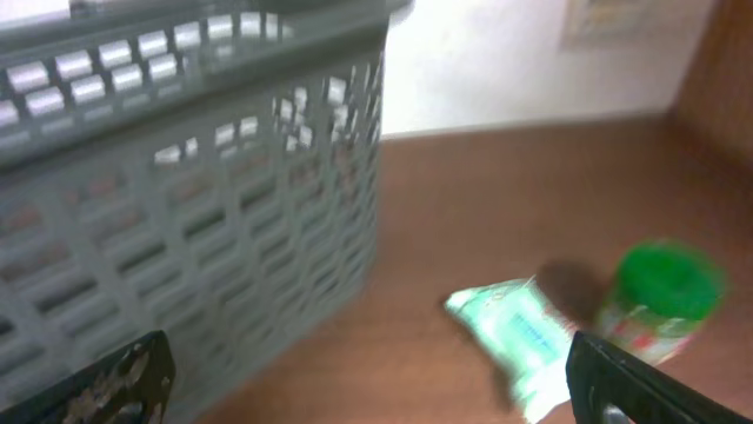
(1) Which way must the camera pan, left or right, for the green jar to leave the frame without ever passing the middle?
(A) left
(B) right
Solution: A
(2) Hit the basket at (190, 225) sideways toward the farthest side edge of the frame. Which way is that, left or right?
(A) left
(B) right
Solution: B
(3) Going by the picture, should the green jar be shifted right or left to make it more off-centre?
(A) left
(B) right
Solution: B
